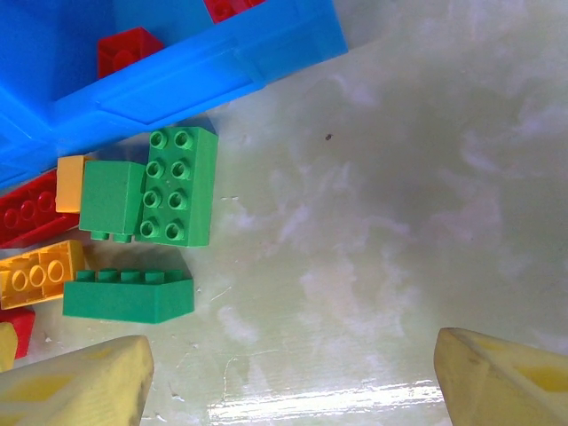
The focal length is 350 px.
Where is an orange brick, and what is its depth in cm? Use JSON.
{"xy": [34, 275], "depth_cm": 21.4}
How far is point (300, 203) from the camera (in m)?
0.18
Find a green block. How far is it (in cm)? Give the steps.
Position in the image: (180, 169)
Opposite edges: (171, 245), (182, 128)
Apparent size = sqrt((182 - 171)^2 + (245 - 128)^2) = 118 px
Real size: about 6.1 cm
Distance from the camera = focal length * real size / apparent size = 350 * 6.1 / 118 = 18.1 cm
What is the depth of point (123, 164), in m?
0.18
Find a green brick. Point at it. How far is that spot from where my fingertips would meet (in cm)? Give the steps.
Where the fingertips would meet: at (293, 348), depth: about 9.3 cm
Green brick: at (113, 184), depth: about 18.2 cm
Forward = object depth - fingertip depth = 18.2 - 9.3 = 8.9 cm
Right of the fingertips: about -9.3 cm
Down from the fingertips: about -5.2 cm
Straight-line distance = sqrt(forward^2 + right^2 + down^2) = sqrt(8.9^2 + (-9.3)^2 + (-5.2)^2) = 13.9 cm
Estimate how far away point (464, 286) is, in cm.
15.3
